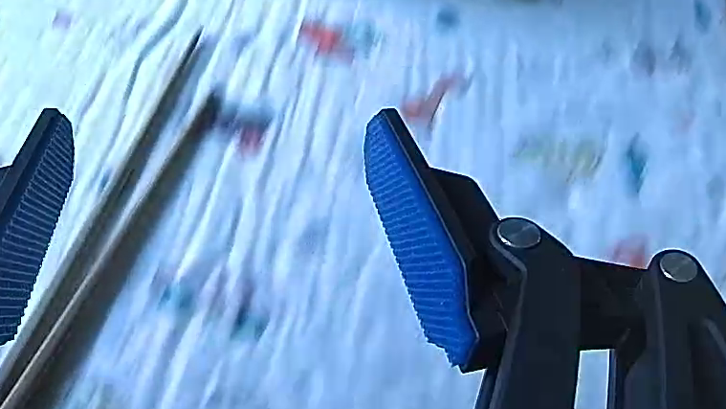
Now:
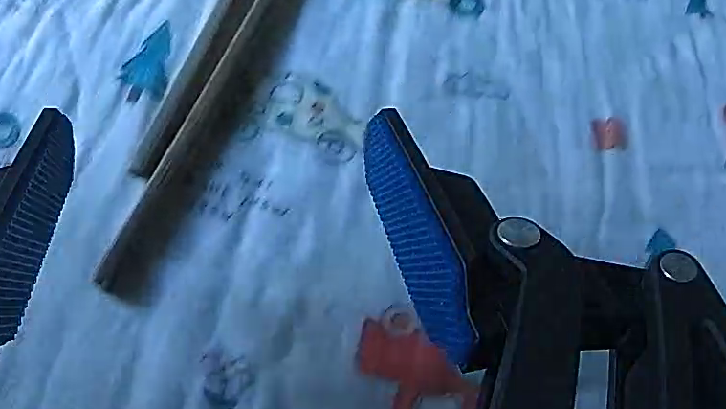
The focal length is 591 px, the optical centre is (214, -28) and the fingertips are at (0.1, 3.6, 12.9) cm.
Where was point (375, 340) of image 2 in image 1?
out of view
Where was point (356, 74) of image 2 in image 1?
[135, 390]
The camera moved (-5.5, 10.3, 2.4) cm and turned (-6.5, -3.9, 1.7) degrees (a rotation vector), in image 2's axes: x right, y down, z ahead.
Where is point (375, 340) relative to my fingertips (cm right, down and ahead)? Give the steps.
Same point in image 1: out of view, so can't triangulate
Depth by eye ≈ 12.0 cm
Right of the camera ≈ 3.9 cm
Down from the camera ≈ 9.0 cm
Offset = (right, down, depth) - fingertips = (3.9, 9.0, 12.0) - (0.1, 3.6, 12.9) = (3.8, 5.4, -0.9) cm
Would the fingertips close on that exact spot? no
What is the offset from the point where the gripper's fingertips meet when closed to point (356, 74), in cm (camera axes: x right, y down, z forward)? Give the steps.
Same point in image 1: (135, 390)
Lens distortion: too large to triangulate
Depth by eye ≈ 17.7 cm
Right of the camera ≈ 4.4 cm
Down from the camera ≈ 3.1 cm
Offset = (right, down, depth) - fingertips = (4.4, 3.1, 17.7) - (0.1, 3.6, 12.9) = (4.3, -0.5, 4.8) cm
Would the fingertips close on that exact spot? no
